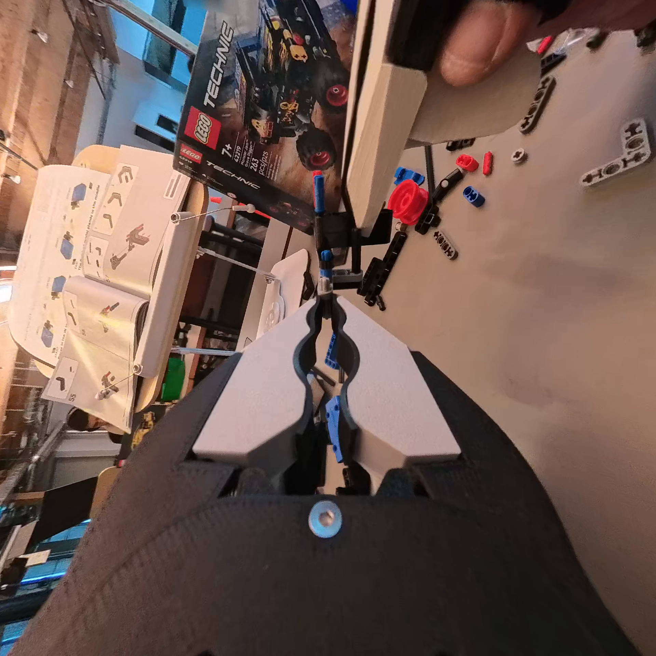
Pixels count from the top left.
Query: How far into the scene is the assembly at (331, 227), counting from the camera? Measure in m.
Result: 0.137 m.
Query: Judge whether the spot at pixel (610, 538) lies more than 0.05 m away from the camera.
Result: Yes.
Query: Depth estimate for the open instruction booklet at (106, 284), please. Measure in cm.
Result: 36.4 cm.
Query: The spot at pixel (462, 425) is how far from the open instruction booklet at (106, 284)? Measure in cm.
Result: 44.7 cm.
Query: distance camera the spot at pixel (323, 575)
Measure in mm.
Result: 43 mm.
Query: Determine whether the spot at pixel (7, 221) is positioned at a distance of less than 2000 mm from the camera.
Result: No.
